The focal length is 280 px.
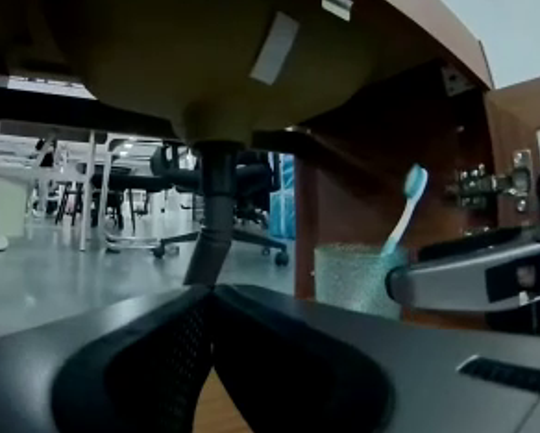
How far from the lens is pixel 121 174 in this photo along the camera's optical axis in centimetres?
138.9

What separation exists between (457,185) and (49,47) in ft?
1.803

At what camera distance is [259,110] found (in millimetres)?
267

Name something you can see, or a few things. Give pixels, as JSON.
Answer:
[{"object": "cup", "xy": [354, 272]}]

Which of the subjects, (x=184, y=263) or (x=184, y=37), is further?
(x=184, y=263)

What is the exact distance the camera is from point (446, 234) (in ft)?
1.171

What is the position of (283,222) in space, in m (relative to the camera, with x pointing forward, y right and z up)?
(2.662, 0.129, -0.061)

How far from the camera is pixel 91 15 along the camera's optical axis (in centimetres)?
14.2

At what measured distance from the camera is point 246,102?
250mm

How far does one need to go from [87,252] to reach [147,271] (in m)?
0.441

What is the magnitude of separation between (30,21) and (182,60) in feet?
0.664

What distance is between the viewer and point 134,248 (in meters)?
1.475

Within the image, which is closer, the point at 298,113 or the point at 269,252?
the point at 298,113

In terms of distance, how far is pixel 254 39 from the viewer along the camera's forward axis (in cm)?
19.4

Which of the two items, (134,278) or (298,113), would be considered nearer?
(298,113)

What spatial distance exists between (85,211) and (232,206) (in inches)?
54.19

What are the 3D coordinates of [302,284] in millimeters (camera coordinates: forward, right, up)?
(584, 66, -136)

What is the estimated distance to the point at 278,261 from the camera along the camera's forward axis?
134.9cm
